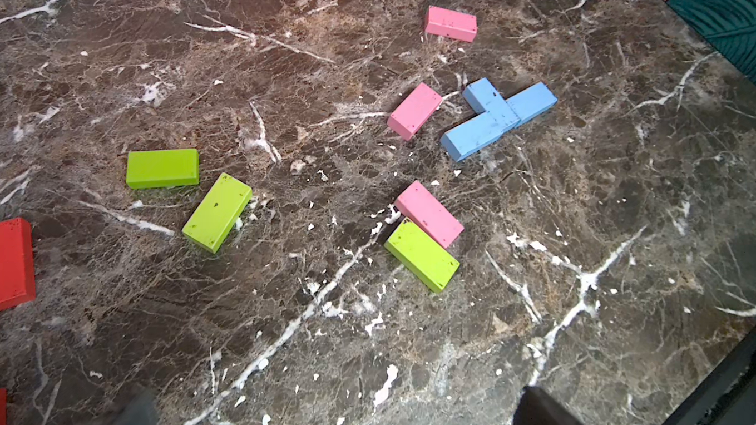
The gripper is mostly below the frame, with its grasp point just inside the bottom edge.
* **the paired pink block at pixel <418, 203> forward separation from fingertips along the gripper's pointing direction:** 24.4 centimetres
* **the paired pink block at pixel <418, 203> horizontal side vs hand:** right
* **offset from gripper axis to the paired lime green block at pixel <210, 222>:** left 10.2 centimetres / down 7.3 centimetres
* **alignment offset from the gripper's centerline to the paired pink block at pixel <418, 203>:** right 7.9 centimetres / down 7.5 centimetres
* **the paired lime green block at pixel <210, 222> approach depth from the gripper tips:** 20.8 centimetres
